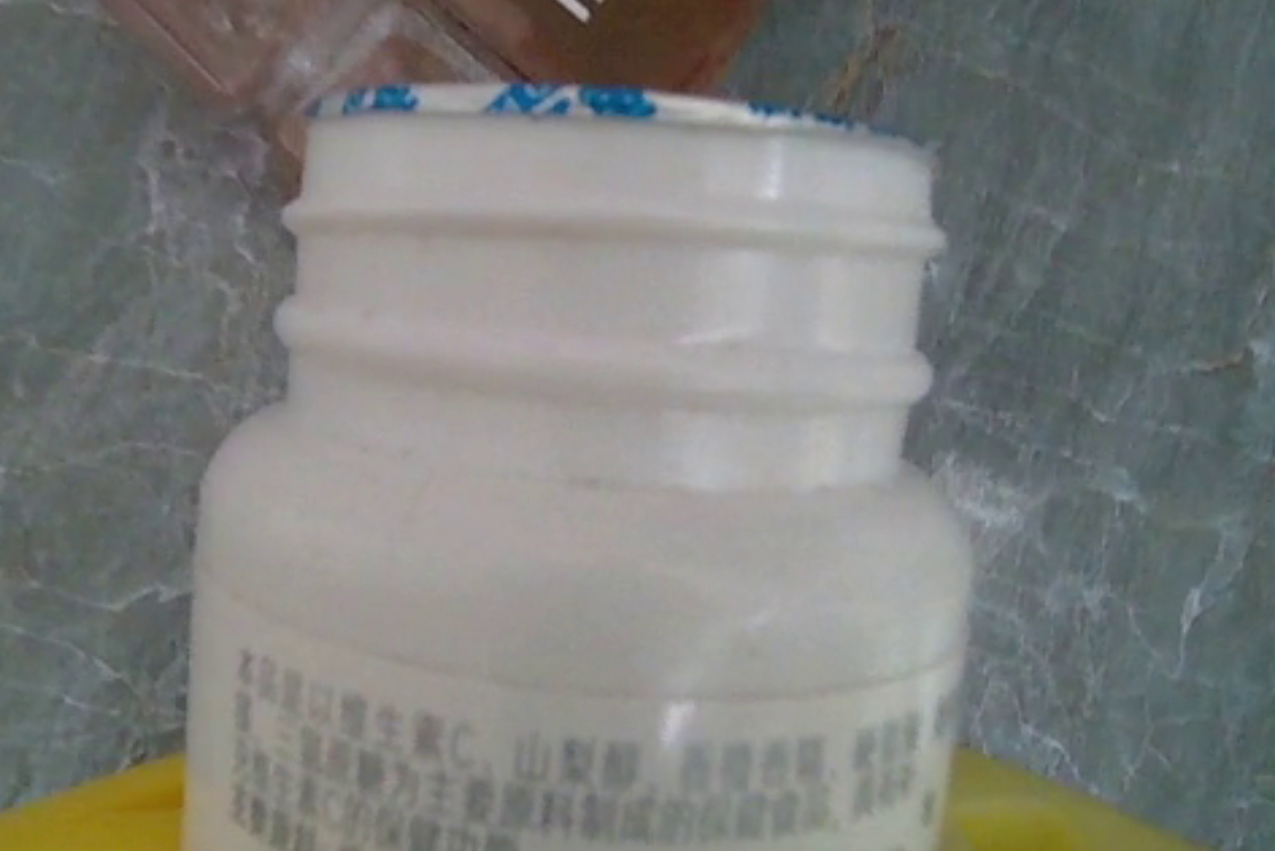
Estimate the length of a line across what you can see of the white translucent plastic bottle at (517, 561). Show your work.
True size ≈ 4.3 cm
Edge pixels: (198, 549), (968, 578)
Size in pixels = √((968 - 198)² + (578 - 549)²) = 771 px
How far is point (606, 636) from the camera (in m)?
0.049
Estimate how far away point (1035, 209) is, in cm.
16.6
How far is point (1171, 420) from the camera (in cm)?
16.7
